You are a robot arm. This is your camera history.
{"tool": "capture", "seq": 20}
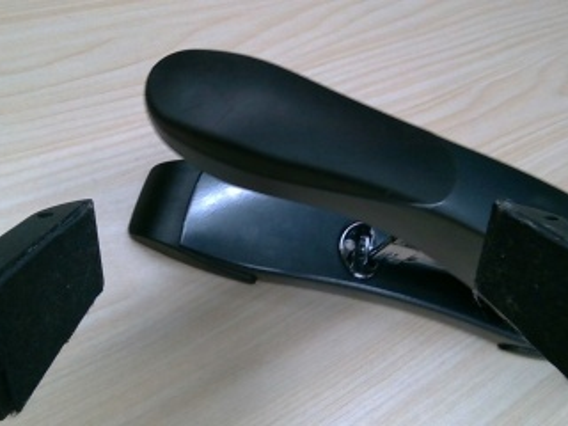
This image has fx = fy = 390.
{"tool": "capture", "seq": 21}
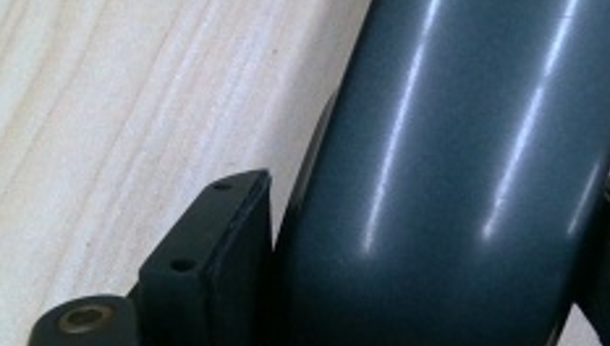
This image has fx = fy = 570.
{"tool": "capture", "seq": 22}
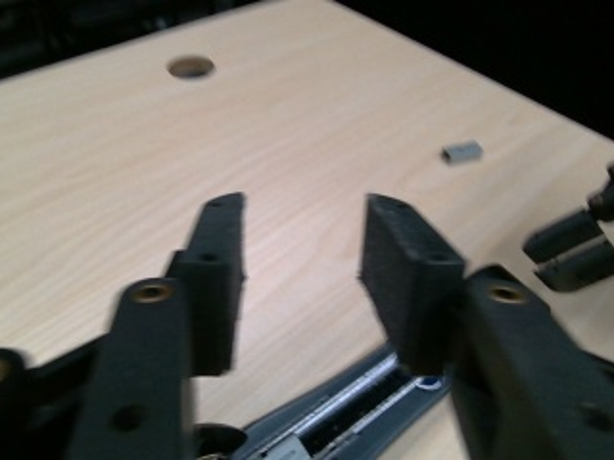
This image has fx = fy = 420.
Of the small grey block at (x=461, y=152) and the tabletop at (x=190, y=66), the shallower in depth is the small grey block.
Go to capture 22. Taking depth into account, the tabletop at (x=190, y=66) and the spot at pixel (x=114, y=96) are 3.5 inches apart.
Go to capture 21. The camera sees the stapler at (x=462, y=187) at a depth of 3.0 inches.
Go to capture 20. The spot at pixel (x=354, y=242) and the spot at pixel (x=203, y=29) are 6.4 inches apart.
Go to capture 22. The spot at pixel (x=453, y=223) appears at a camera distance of 12.7 inches.
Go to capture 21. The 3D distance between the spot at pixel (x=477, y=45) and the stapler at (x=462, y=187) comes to 0.8 inches.
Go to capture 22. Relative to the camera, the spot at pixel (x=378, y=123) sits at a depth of 15.7 inches.
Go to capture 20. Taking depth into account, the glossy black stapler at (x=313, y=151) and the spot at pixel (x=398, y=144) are 1.1 inches apart.
